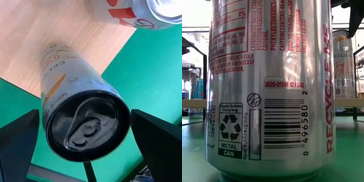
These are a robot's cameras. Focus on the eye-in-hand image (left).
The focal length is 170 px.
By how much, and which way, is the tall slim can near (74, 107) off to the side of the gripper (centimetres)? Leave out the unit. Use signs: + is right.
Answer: -1.0
